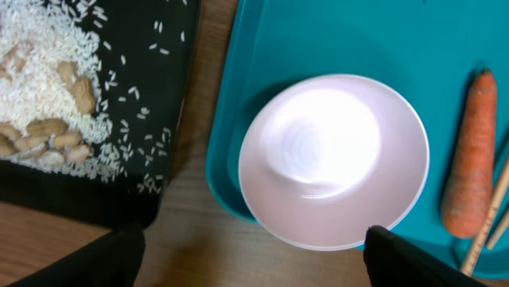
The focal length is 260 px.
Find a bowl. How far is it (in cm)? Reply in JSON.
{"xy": [335, 158], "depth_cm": 19.5}
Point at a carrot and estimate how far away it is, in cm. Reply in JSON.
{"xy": [467, 195], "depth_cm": 19.1}
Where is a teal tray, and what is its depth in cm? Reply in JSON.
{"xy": [416, 44], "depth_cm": 18.3}
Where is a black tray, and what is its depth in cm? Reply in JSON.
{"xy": [110, 204], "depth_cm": 21.5}
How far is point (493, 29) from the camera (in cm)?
17.9
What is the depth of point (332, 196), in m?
0.202
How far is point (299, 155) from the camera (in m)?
0.202
